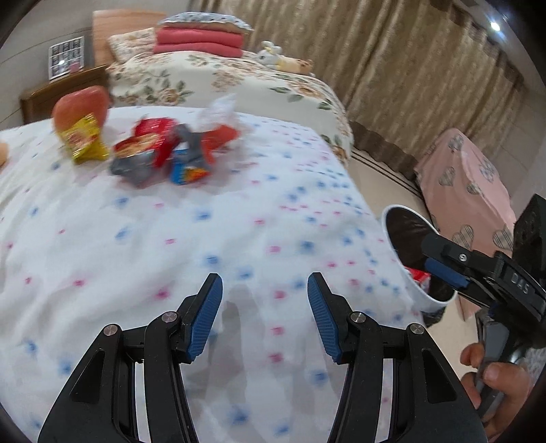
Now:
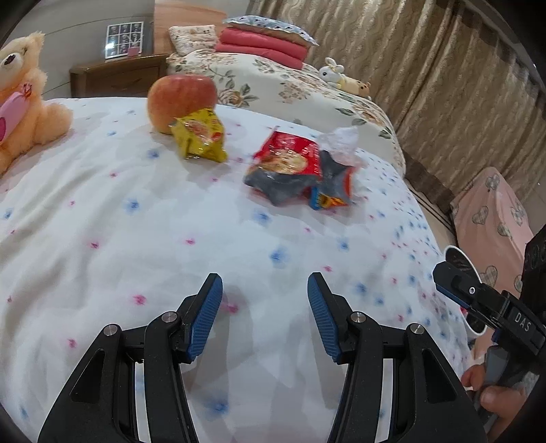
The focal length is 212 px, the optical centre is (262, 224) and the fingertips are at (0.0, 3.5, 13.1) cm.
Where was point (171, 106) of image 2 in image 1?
[65, 123]
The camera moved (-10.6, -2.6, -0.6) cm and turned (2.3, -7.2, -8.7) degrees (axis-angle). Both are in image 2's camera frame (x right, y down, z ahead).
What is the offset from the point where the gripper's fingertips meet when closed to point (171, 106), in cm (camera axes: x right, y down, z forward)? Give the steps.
Match in image 1: (65, 123)
Lens distortion: too large to triangulate
Depth ≈ 19.3 cm
Right of the camera ≈ -10.1 cm
Down from the camera ≈ -13.1 cm
Offset = (right, down, depth) - fingertips = (-10.1, -13.1, 19.3) - (0.0, 3.5, 13.1) = (-10.1, -16.6, 6.2) cm
Between the fingers? no
